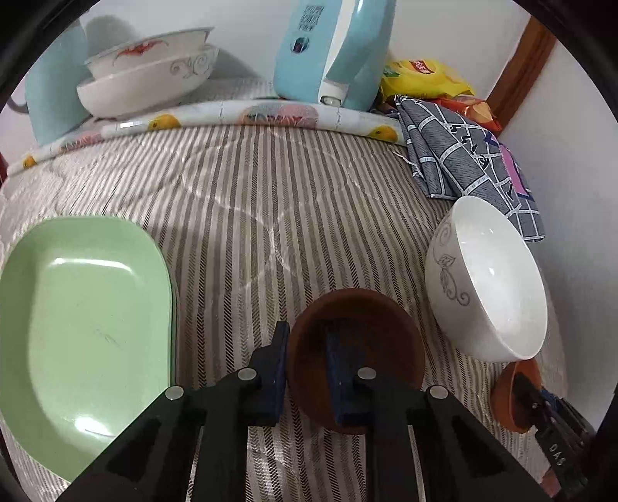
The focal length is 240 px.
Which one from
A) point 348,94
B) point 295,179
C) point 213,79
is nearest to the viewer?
point 295,179

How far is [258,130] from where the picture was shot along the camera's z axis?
214mm

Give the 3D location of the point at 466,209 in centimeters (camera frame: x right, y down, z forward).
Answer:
(11.6, -4.3, 13.9)

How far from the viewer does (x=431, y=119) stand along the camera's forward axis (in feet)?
0.622

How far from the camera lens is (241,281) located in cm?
13.7

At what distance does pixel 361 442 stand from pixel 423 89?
0.427 m

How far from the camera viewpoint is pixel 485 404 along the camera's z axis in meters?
0.127

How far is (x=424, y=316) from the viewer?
0.153m

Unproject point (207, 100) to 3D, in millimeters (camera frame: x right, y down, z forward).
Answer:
(-128, -220, 234)

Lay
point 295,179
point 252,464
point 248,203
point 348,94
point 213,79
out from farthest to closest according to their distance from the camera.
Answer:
point 213,79
point 348,94
point 295,179
point 248,203
point 252,464

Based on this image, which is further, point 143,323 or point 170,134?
point 170,134

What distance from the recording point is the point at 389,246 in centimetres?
17.4

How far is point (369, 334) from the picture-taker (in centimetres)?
12.4

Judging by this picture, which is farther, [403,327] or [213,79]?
[213,79]

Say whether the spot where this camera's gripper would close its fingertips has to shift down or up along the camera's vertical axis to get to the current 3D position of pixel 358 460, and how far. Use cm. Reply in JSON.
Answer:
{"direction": "down", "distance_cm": 7.5}

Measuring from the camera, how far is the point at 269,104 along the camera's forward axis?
19.9cm

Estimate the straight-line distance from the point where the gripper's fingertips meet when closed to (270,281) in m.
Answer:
0.036

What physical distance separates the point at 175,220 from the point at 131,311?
0.239 ft

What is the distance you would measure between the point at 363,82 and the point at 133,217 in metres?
0.280

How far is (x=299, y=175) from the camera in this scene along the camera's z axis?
0.191 m

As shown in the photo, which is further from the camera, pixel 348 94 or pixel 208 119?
pixel 348 94

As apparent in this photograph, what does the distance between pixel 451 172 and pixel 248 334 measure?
229 mm

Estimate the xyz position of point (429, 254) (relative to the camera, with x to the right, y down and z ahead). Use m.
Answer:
(0.082, -0.010, 0.142)

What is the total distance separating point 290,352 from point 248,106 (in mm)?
228

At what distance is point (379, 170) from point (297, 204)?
4.25 inches

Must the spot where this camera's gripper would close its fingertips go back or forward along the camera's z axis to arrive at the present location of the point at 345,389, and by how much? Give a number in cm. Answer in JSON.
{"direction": "back", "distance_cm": 5.7}

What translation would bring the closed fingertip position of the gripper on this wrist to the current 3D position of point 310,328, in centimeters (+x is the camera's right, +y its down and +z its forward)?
(0.3, -0.7, -2.2)
